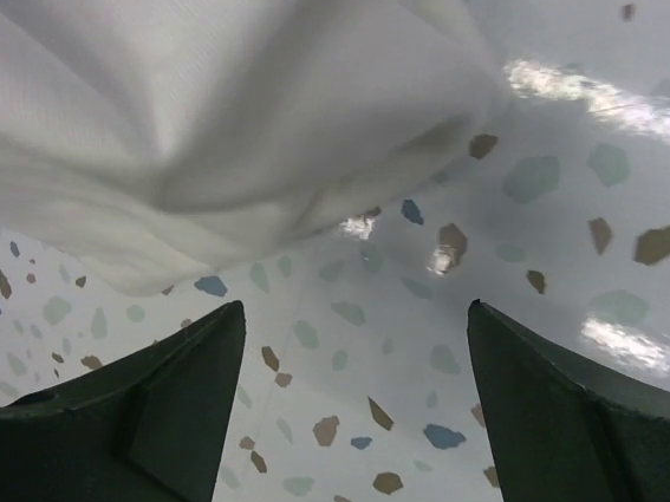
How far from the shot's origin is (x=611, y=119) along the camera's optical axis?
0.154 m

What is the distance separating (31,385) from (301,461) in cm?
20.9

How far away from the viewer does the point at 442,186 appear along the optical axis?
18.3 centimetres

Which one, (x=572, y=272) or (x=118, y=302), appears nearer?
(x=572, y=272)

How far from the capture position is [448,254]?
7.40 inches

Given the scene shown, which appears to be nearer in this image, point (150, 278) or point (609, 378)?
point (609, 378)

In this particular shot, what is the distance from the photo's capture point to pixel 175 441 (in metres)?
0.096

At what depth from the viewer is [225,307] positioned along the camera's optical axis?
141mm

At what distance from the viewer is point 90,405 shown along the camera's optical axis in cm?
7.1

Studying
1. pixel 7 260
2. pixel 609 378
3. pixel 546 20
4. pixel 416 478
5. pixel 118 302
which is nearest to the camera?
pixel 609 378

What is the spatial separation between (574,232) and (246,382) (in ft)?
0.575

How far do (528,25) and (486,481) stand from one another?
0.189 metres

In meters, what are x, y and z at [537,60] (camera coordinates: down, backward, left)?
(-0.067, -0.160, -0.071)

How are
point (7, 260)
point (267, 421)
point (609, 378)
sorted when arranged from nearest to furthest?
point (609, 378), point (267, 421), point (7, 260)

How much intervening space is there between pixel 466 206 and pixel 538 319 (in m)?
0.053

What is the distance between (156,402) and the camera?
87 millimetres

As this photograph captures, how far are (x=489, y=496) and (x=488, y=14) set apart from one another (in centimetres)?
20.1

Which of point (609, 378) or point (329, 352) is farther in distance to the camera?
point (329, 352)

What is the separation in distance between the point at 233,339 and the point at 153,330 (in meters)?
0.148

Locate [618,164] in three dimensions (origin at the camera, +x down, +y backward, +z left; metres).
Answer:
(-0.030, -0.156, -0.099)

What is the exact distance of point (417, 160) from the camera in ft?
0.597

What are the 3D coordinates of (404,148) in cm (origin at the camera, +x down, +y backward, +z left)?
(-3.9, -17.8, -2.7)

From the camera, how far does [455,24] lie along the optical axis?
0.163 meters
